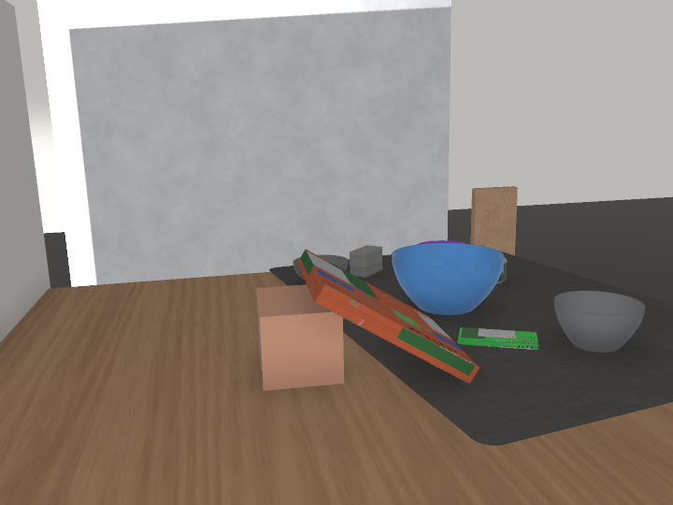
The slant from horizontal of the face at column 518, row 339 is 0 degrees.
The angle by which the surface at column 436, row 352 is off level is 90 degrees.
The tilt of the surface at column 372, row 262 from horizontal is 90 degrees.
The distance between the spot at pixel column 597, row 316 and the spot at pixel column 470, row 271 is 6.2 inches.
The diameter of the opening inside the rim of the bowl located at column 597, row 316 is 3.4 inches.
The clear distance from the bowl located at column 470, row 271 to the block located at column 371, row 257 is 4.6 inches.
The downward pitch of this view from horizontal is 12 degrees.
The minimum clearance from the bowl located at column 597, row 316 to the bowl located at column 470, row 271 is 3.4 inches.
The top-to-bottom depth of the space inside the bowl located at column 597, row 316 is 1.8 inches.
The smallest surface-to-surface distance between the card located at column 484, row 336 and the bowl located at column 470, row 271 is 1.5 inches.
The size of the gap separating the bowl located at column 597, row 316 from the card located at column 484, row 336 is 1.1 inches.
